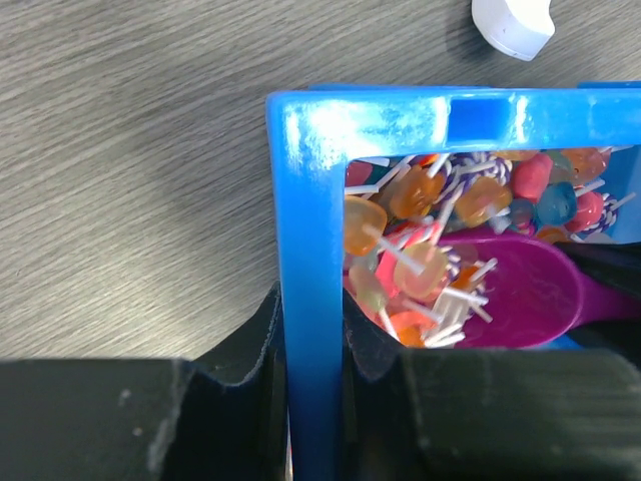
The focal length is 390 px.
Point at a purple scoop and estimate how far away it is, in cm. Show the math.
Position in the image: (542, 296)
Edge pixels: (534, 239), (551, 340)
Size in pixels = sqrt((551 - 534)^2 + (340 - 239)^2) = 102 px
Actual size: about 4.8 cm
Distance from the camera = focal length * actual size / size in pixels = 390 * 4.8 / 102 = 18.4 cm
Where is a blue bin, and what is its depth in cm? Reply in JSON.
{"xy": [324, 127], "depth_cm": 7.2}
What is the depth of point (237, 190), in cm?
17.6
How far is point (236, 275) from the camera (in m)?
0.19
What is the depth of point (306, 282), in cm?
8.4
